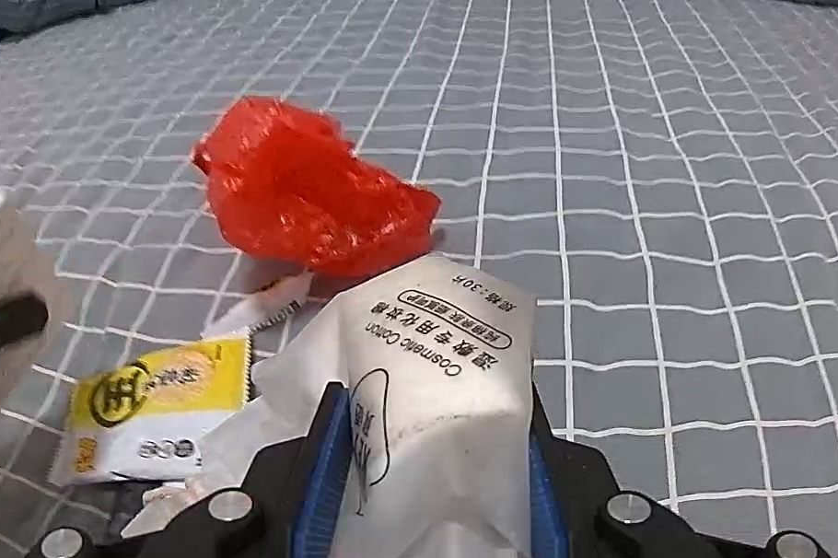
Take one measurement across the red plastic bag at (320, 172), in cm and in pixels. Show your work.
True span ≈ 7.1 cm
Endpoints: (291, 260), (337, 123)
Span in pixels = √((337 − 291)² + (260 − 123)²) = 145 px
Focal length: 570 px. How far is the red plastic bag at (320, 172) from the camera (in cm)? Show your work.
Distance = focal length × true span / span in pixels = 570 × 7.1 / 145 = 27.9 cm
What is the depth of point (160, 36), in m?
0.706
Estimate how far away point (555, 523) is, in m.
0.077
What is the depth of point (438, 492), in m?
0.097
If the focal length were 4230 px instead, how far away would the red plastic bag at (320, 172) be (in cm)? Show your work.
Distance = focal length × true span / span in pixels = 4230 × 7.1 / 145 = 207.1 cm
